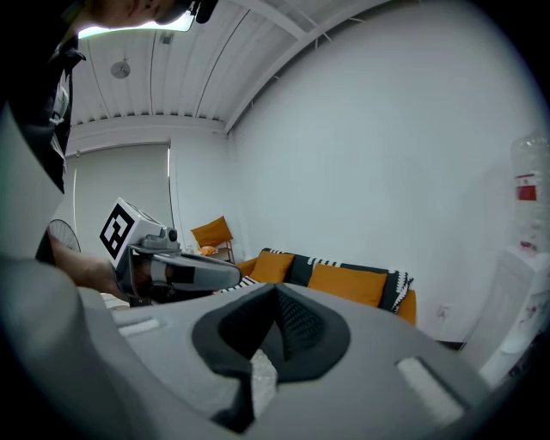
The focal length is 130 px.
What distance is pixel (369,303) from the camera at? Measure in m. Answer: Depth: 0.57 m.
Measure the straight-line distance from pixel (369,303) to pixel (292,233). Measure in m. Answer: Just about 0.84 m.
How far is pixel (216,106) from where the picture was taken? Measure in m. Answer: I'd say 1.50 m.
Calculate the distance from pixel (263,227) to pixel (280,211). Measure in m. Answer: They're about 0.35 m apart.
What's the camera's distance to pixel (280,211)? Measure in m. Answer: Around 1.31 m.
